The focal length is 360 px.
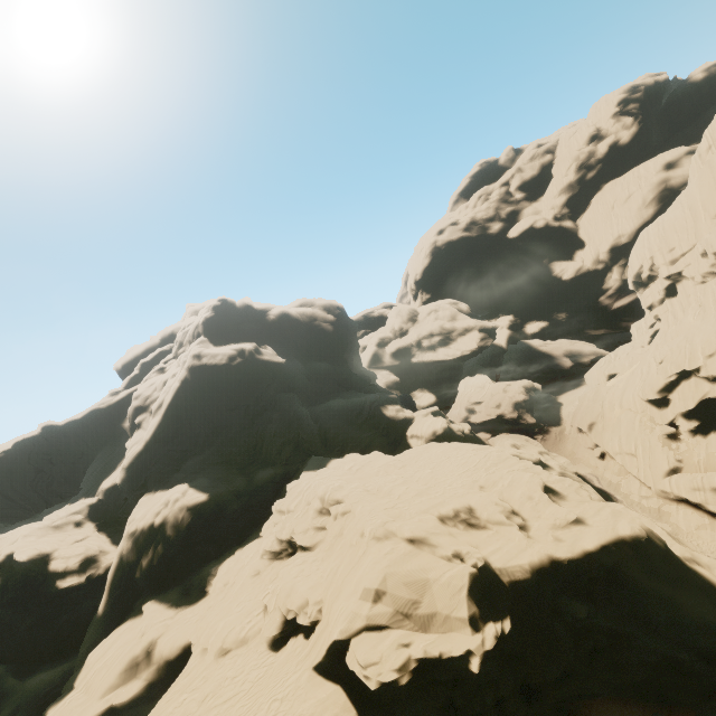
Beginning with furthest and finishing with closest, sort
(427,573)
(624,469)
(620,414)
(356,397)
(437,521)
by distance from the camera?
(356,397), (620,414), (624,469), (437,521), (427,573)

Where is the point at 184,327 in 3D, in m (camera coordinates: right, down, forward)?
(-32.13, -5.68, 66.12)

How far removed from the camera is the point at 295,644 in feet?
66.0

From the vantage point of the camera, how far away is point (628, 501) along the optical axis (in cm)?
3934

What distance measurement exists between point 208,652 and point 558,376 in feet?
252

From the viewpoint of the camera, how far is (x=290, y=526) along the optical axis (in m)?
29.2

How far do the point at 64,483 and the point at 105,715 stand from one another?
39509 mm

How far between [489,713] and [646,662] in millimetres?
10583

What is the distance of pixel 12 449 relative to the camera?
175 feet

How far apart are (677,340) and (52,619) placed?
71802 mm

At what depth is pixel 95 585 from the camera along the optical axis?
35.4 m

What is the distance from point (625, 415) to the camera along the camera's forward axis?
147ft

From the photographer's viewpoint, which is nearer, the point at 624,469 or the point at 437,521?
the point at 437,521

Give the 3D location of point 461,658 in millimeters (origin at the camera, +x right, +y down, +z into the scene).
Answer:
(4675, 13569, 16172)

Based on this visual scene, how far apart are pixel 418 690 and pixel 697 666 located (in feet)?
55.2

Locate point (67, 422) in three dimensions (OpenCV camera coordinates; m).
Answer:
(-43.69, 9.68, 53.88)

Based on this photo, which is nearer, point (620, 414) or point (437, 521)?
point (437, 521)

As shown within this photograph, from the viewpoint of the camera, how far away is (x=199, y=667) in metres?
22.3

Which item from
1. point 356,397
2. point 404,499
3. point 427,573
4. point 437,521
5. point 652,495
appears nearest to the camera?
point 427,573

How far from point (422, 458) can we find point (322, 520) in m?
14.2

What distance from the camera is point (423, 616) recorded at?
17.9 metres

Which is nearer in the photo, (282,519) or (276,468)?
(282,519)

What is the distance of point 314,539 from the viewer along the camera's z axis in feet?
89.5
